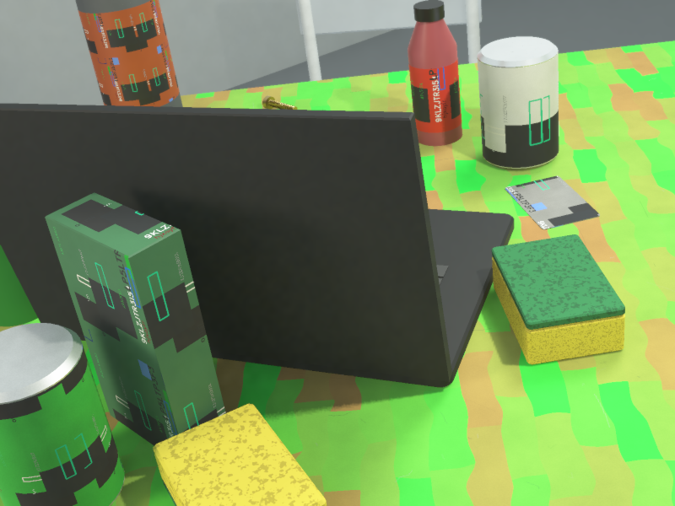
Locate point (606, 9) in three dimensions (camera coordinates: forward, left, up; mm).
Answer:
(4019, -1157, 1048)

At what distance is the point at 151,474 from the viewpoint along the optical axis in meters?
0.600

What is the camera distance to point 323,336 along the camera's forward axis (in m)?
0.640

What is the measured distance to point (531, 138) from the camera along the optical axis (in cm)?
87.5

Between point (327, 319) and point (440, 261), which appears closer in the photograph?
point (327, 319)

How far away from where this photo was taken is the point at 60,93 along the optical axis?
338.4cm

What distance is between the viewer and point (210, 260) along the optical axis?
2.058ft

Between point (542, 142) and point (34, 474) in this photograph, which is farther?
point (542, 142)

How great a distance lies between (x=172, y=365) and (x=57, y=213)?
11.8cm

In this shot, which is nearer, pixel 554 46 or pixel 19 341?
pixel 19 341

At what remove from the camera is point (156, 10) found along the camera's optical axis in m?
1.026

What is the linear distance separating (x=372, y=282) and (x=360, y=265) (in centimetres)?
1.5

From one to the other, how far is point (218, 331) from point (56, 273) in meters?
0.131

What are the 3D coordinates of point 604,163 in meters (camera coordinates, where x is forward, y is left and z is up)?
(0.887, -0.254, 0.085)

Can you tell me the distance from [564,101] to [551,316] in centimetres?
45.9

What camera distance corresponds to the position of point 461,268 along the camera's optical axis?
739mm

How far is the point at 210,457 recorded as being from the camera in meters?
0.557
